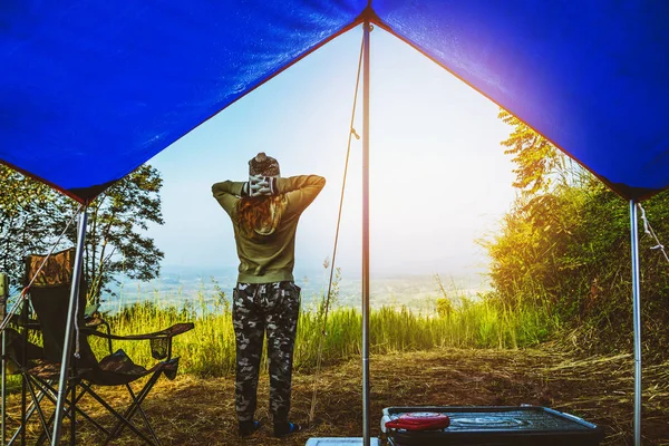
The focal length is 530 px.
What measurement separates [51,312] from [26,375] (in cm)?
31

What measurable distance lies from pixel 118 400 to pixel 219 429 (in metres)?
1.37

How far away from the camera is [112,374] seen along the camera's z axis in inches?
101

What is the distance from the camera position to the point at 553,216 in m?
6.61

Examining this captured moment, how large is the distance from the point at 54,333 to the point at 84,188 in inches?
29.4

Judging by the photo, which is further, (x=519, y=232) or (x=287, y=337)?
(x=519, y=232)

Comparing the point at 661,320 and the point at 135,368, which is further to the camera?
the point at 661,320

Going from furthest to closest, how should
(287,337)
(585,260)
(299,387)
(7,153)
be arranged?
1. (585,260)
2. (299,387)
3. (287,337)
4. (7,153)

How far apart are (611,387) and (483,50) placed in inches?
137

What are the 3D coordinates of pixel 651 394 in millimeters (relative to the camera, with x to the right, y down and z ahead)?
(2497, 1347, 4137)

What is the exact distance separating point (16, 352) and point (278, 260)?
57.0 inches

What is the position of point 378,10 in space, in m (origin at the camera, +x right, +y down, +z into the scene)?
(0.18, -0.86, 2.13)

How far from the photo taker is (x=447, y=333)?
6.36 meters

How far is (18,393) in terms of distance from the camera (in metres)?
4.70

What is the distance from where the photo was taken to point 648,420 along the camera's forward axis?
3594mm

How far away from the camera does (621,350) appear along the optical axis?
17.5ft

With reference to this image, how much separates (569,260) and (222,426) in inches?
181

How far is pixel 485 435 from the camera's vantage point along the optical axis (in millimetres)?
2068

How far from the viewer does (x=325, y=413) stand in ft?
12.6

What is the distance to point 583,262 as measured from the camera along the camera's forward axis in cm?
605

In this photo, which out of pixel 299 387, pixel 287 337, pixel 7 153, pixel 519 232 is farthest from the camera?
pixel 519 232

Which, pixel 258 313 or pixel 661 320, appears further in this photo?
pixel 661 320

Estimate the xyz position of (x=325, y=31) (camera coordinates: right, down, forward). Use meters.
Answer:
(-0.04, -0.84, 2.31)
